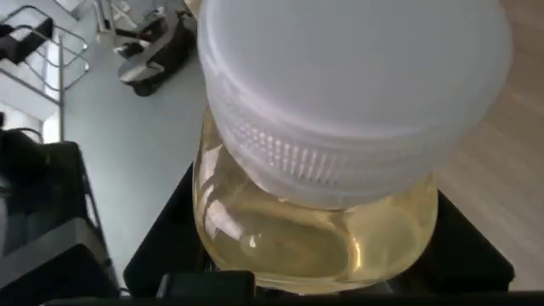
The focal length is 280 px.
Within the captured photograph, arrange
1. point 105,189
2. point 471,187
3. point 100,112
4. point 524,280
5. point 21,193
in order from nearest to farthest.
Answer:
point 524,280
point 471,187
point 21,193
point 105,189
point 100,112

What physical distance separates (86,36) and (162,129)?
7.124ft

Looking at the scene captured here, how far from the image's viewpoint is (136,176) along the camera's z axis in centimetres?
166.3

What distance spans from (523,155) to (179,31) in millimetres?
2032

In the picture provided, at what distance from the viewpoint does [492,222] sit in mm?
297

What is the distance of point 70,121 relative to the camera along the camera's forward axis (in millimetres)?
2303

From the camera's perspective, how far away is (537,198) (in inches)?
11.54

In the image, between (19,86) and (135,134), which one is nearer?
(135,134)

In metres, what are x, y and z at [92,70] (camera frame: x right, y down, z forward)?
(-1.686, -0.774, 2.629)

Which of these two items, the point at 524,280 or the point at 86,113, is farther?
the point at 86,113

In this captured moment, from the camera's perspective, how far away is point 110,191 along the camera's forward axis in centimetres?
168.5

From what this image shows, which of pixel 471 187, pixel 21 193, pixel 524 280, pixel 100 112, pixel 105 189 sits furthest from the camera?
pixel 100 112

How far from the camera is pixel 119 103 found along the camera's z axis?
2148mm

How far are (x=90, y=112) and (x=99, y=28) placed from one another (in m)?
0.753

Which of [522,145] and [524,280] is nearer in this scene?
[524,280]

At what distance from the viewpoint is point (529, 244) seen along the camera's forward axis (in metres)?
0.278

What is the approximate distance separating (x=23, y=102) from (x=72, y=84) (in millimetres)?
420

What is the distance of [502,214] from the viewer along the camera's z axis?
29.7 cm

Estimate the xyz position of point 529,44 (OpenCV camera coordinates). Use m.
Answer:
(0.357, -0.147, 0.381)

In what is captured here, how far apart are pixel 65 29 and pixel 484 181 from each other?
4.211 metres

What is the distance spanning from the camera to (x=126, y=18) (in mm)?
2650

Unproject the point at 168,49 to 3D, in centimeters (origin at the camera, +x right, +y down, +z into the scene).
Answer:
(-69.6, -70.0, 190.9)

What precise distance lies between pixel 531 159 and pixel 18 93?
10.326 ft
